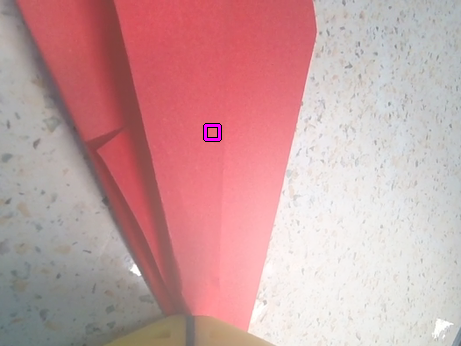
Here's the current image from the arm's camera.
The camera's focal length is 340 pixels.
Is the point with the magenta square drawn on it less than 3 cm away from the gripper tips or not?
no
